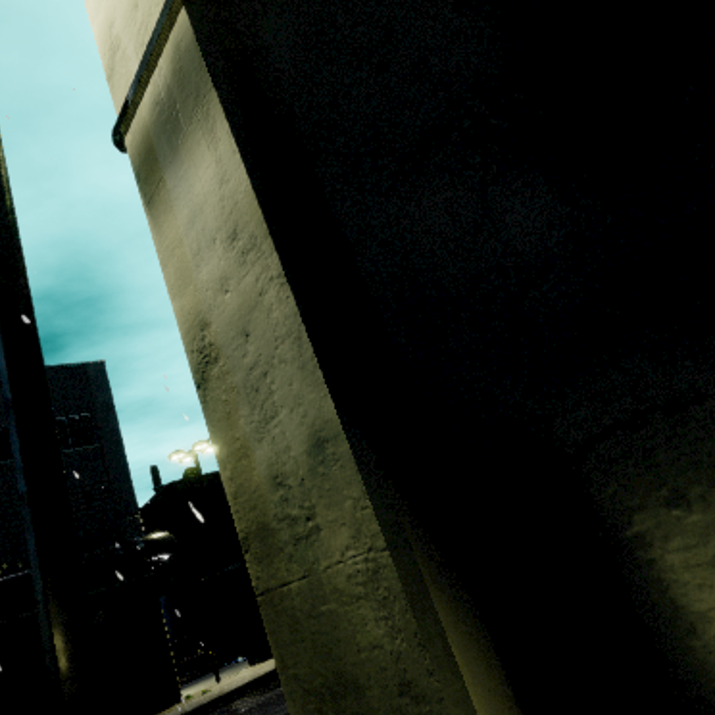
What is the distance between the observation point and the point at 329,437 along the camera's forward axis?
2.13 meters

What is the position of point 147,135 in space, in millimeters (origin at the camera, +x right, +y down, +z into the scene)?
(-1099, -1154, 3037)

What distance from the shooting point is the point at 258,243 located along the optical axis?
7.70 feet

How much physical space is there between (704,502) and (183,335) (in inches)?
86.8

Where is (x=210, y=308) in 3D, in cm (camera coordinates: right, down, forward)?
(-66, -23, 268)

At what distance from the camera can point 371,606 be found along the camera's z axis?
2044 mm

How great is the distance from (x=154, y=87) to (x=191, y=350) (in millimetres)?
1341

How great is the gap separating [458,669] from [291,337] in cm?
116

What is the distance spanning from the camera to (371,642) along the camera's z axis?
2.06m

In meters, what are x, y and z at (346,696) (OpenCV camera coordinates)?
(-0.05, 1.13, 2.19)

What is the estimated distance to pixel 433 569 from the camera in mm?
1960

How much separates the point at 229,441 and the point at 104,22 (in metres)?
2.58

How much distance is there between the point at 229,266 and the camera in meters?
2.52

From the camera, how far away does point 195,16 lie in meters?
2.61

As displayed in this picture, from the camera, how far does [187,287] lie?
9.29 ft

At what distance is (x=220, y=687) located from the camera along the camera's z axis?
81.9 ft

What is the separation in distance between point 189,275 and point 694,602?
2.24m
